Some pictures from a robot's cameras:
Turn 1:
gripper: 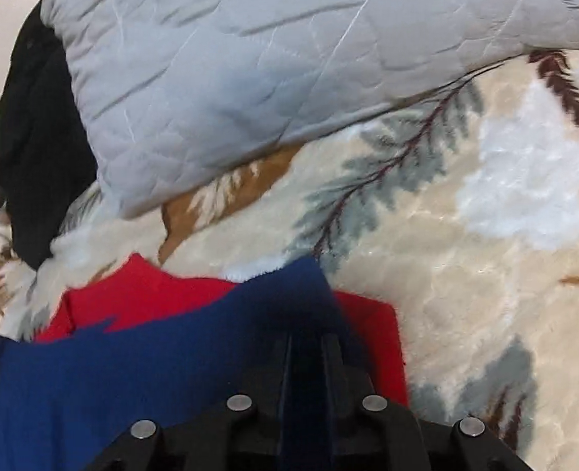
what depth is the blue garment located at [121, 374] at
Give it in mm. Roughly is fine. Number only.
167

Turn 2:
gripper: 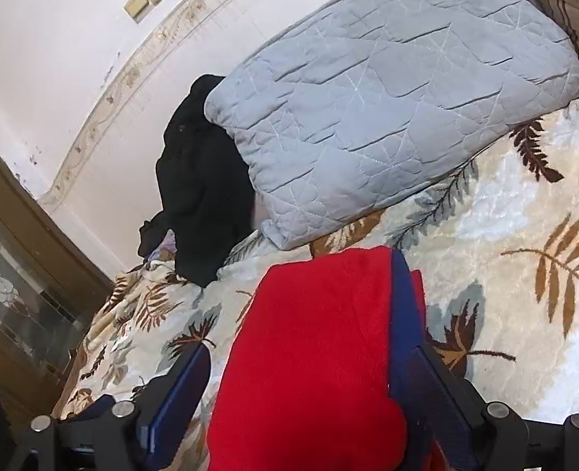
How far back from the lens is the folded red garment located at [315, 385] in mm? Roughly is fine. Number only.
217

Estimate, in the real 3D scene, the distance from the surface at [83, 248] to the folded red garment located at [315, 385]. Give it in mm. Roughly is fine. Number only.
1478

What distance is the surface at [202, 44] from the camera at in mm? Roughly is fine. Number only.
752

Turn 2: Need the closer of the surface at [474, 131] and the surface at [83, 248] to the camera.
surface at [474, 131]

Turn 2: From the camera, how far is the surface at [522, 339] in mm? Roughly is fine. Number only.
184

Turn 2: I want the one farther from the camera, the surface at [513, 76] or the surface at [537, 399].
surface at [513, 76]

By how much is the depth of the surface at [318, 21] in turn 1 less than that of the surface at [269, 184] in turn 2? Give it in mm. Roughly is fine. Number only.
291

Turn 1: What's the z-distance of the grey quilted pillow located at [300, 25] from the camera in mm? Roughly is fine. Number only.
170

